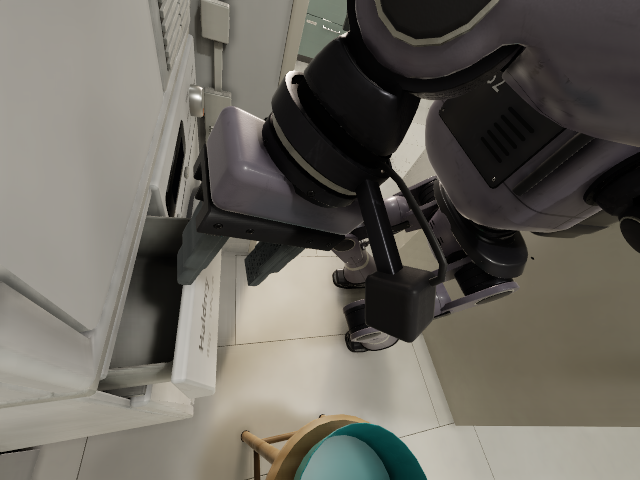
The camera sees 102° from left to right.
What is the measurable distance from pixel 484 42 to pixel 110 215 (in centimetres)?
21.2

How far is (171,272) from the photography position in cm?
36.0

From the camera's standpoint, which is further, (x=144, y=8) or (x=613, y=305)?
(x=613, y=305)

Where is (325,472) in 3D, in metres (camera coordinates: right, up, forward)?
(0.010, -0.439, 0.489)

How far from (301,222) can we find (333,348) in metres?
1.063

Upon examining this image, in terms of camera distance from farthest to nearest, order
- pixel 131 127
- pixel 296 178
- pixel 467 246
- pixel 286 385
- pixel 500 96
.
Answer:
pixel 286 385 > pixel 467 246 > pixel 500 96 > pixel 131 127 > pixel 296 178

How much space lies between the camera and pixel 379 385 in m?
1.074

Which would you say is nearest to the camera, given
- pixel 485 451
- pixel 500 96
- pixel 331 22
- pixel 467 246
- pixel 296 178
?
pixel 296 178

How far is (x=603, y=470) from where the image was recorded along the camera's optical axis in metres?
1.172

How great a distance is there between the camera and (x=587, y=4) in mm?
62

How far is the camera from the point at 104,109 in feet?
0.513

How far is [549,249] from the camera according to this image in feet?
2.573

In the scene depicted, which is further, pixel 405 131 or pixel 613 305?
pixel 613 305

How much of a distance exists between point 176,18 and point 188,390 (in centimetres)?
43.0

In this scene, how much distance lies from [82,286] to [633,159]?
0.536 meters

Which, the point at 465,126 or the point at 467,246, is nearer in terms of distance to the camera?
the point at 465,126

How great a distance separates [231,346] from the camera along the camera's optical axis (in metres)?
0.984

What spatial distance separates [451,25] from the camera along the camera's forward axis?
2.85 inches

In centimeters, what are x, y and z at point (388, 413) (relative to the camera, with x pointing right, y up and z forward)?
(27.1, -68.7, 102.5)

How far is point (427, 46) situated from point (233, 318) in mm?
1102

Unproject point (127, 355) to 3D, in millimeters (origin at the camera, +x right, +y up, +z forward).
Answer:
(-218, -131, 294)

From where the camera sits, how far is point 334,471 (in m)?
0.494

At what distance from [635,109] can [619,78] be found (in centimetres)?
1.2
